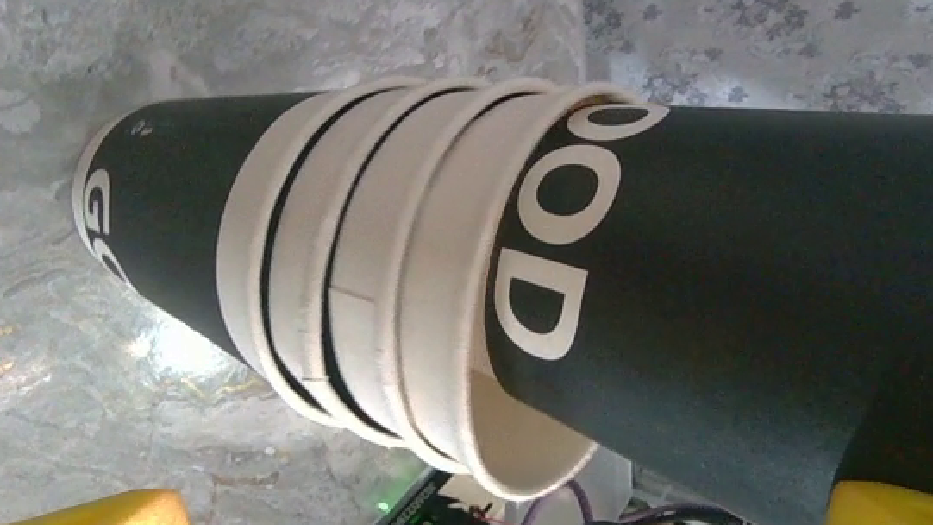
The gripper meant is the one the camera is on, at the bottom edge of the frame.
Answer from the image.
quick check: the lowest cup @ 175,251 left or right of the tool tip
left
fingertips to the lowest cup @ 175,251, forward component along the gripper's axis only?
7.5 centimetres
